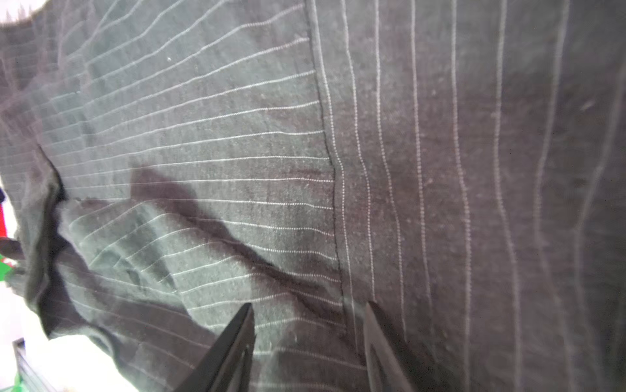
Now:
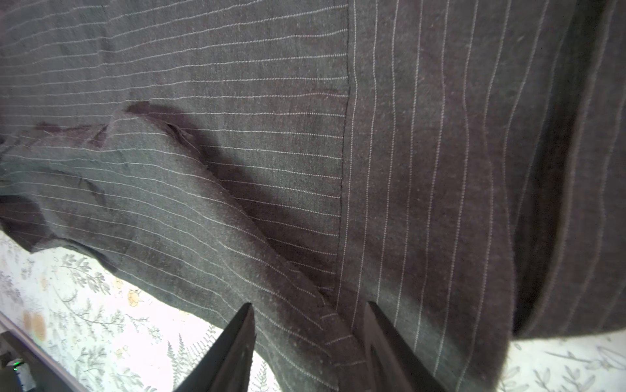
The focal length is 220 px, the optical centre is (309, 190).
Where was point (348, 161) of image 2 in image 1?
[343, 263]
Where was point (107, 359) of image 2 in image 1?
out of view
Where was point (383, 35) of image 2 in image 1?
[366, 106]
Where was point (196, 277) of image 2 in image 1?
hidden
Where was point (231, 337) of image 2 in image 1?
on the gripper
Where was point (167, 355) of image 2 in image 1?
out of view
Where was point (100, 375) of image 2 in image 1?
out of view
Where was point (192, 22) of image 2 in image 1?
[157, 100]
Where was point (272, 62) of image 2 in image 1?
[241, 142]
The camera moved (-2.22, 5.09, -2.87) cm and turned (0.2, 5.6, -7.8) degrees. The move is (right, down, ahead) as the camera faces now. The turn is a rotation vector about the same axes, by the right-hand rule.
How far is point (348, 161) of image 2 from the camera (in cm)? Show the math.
Same point in image 1: (343, 263)
Lens distortion: small
With the camera's turn undone = (343, 263) rotated by (-0.2, -5.6, 7.8) degrees = (311, 266)
Shift in y = 266 − 161 = 105 px
Pixels from centre = 266 − 190 = 76 px
Depth = (focal length × move down − pixels from centre × move ahead) / shift = (220 × 5.09 − 76 × (-2.87)) / 105 = (1119.8 − (-218.12)) / 105 = 1337.92 / 105 = 12.7 cm
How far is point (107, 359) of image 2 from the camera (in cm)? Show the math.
Same point in image 1: out of view, so can't triangulate
Depth ≈ 25.3 cm
